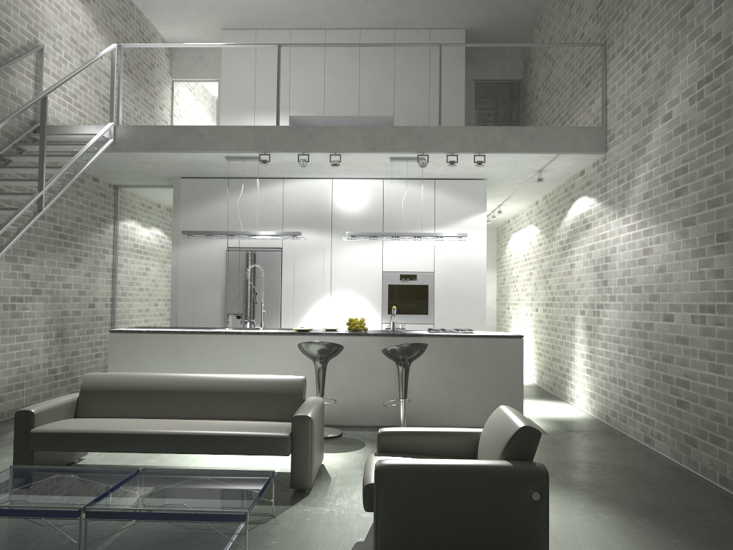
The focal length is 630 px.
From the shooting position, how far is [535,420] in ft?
23.5

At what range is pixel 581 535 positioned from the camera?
11.9ft

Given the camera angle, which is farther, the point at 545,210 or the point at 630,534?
the point at 545,210

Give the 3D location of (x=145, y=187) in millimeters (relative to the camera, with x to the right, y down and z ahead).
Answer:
(-3281, -1292, 9432)

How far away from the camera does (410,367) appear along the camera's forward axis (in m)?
6.66

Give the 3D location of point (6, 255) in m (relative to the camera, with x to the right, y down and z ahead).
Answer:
(-3.84, -0.21, 6.78)

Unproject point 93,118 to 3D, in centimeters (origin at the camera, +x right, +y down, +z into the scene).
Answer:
(-376, -215, 874)

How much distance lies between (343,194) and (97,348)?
161 inches

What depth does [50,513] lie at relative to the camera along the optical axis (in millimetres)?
3166

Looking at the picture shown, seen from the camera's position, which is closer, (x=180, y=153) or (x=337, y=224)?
(x=180, y=153)

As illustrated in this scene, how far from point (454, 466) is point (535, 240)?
7971 millimetres

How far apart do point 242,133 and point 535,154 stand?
333cm

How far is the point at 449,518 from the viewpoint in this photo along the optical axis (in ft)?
9.88

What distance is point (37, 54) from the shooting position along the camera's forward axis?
7.34 m

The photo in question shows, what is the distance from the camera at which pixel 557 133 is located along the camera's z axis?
7.11m

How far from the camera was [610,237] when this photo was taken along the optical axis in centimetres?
692

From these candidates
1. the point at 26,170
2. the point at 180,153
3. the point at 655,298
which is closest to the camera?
the point at 655,298

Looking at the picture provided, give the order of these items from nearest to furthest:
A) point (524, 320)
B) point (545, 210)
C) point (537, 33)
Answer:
point (545, 210) < point (537, 33) < point (524, 320)

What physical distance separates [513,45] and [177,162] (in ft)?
13.9

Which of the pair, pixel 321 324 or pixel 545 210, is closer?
pixel 321 324

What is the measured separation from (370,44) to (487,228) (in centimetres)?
771

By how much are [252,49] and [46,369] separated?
6.32 metres

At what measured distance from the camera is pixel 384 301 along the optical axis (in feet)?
28.2
